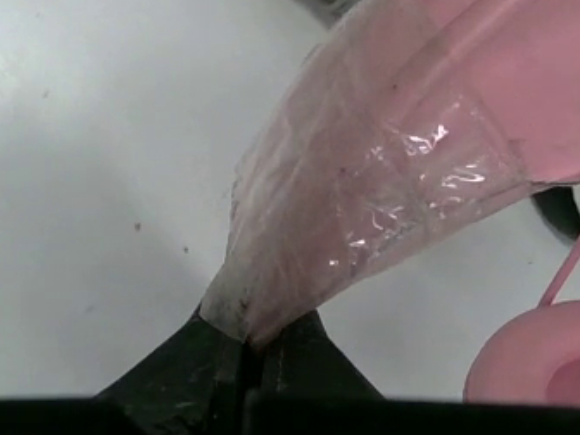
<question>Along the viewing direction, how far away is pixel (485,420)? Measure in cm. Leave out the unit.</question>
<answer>3.3</answer>
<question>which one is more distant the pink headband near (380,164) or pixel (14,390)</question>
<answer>pixel (14,390)</answer>
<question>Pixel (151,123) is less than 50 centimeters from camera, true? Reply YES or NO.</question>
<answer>YES</answer>
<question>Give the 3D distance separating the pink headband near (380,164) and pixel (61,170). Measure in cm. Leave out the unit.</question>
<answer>29.1</answer>
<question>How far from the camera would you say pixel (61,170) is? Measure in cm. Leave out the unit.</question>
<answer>35.3</answer>
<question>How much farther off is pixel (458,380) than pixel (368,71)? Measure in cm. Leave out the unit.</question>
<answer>37.1</answer>
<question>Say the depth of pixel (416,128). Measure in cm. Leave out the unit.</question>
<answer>9.5</answer>
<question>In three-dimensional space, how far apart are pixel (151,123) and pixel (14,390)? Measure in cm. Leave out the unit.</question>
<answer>15.9</answer>
